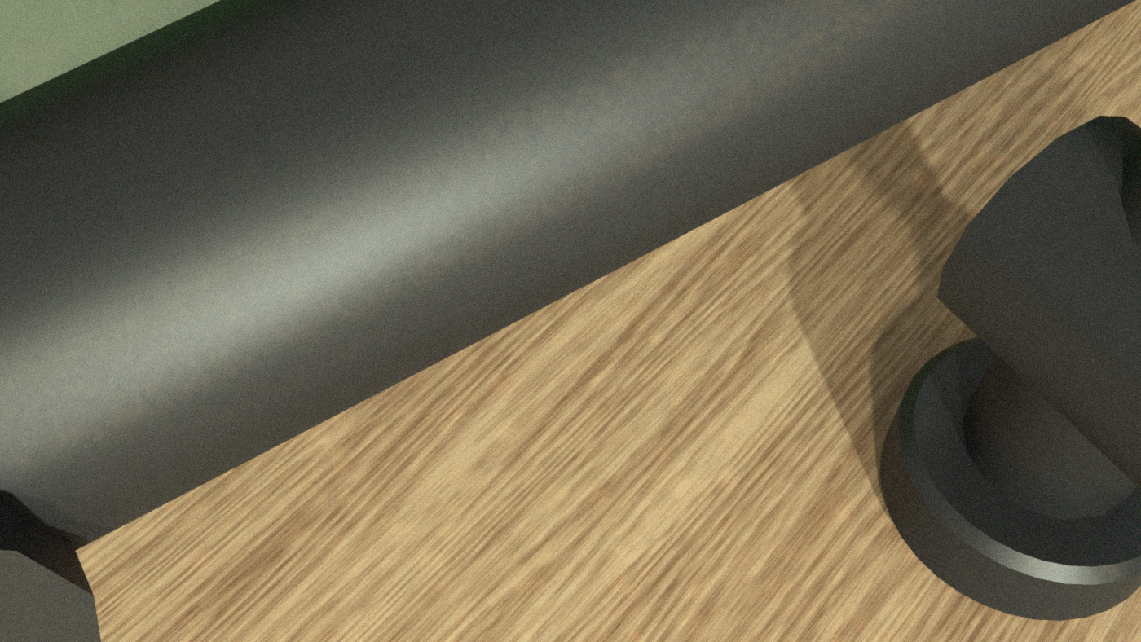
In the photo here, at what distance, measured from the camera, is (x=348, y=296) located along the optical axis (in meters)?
0.133

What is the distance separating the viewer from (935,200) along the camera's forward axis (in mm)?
482

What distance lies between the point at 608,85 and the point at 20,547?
0.085m

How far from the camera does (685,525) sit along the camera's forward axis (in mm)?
387

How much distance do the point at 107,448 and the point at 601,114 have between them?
0.070m

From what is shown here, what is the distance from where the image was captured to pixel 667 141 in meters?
0.139

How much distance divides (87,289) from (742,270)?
0.354 metres

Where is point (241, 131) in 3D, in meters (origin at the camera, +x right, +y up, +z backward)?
(-0.037, 0.021, -0.128)

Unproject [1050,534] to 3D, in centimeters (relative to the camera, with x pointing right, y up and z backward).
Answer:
(14.7, -6.6, -34.8)

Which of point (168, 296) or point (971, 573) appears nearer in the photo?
point (168, 296)

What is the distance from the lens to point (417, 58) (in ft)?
0.428

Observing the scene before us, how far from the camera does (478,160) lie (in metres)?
0.132

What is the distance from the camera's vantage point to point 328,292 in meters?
0.131

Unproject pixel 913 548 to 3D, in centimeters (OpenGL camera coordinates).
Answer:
(11.4, -7.6, -37.6)

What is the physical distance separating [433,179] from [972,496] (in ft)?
0.902

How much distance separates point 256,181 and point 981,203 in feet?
1.356

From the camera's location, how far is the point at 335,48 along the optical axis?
0.130 metres

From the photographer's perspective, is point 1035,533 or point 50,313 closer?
point 50,313

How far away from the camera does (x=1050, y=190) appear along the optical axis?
0.296 metres

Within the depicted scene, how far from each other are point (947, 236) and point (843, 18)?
35.3cm
